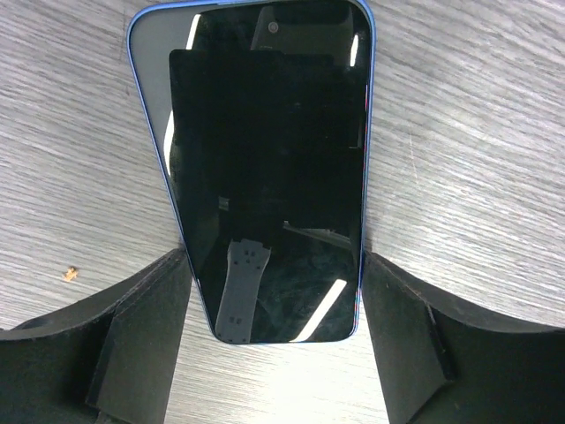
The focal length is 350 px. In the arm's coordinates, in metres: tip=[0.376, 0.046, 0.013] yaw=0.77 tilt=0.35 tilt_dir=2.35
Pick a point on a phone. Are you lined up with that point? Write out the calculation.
Phone: pixel (256, 88)
Where the gripper would land: (275, 256)
Error right in the picture ≈ -0.005 m
Error up in the picture ≈ 0.069 m
Picture right, in the arm's axes = (cos(yaw), sin(yaw)) = (cos(0.77), sin(0.77)) = (0.718, 0.696)
Picture up, in the arm's axes = (-sin(yaw), cos(yaw)) = (-0.696, 0.718)
Move = error right · picture right + error up · picture up = -0.005 · (0.718, 0.696) + 0.069 · (-0.696, 0.718) = (-0.052, 0.046) m
New position = tip + move = (0.376, 0.046) + (-0.052, 0.046) = (0.324, 0.092) m
Distance to move = √((-0.052)² + 0.046²) = 0.069 m
Lined up (within 0.02 m)? 0.069 ≥ 0.02, so no
